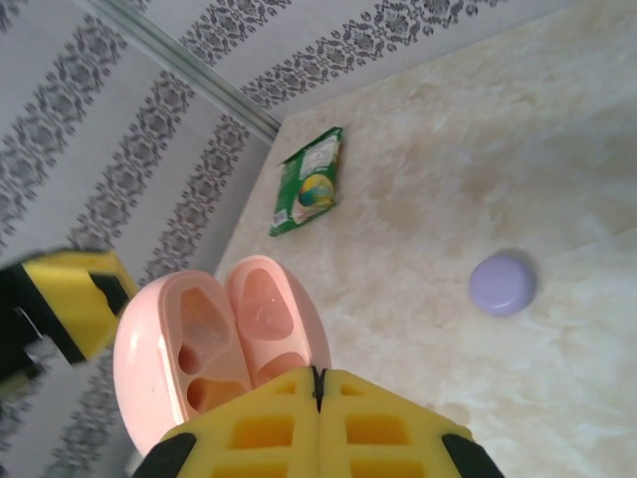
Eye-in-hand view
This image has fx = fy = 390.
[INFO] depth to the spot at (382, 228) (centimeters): 46
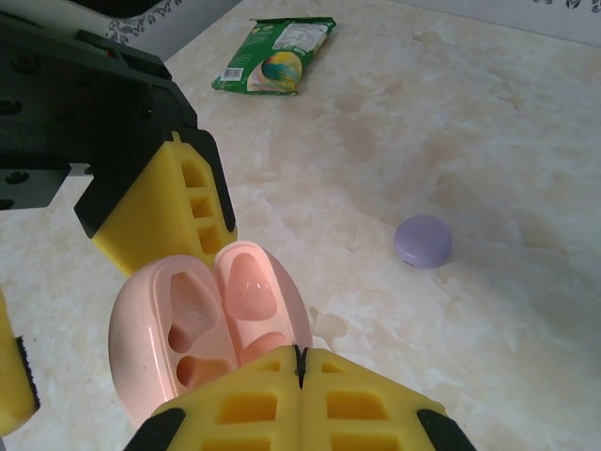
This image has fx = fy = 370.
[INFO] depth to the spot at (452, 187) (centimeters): 36
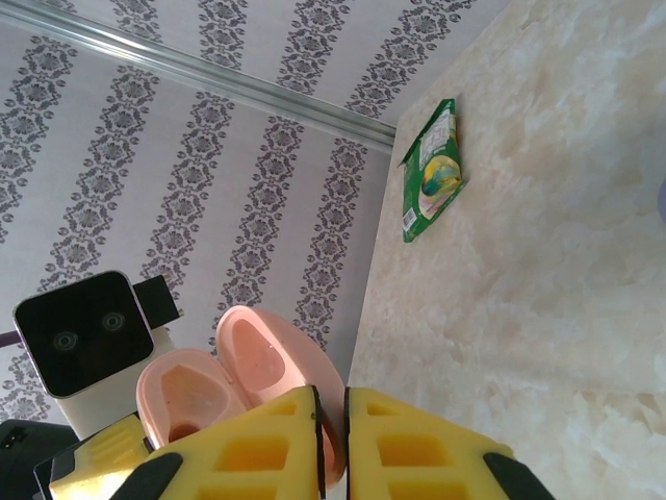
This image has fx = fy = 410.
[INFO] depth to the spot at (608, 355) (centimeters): 25
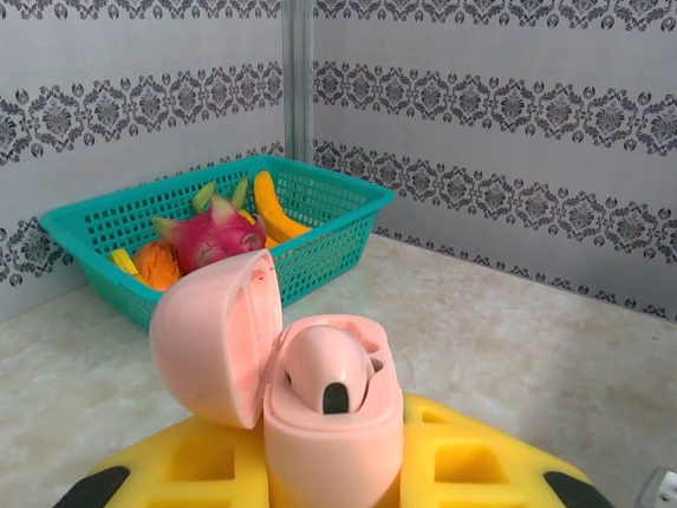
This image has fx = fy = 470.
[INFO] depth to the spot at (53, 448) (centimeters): 37
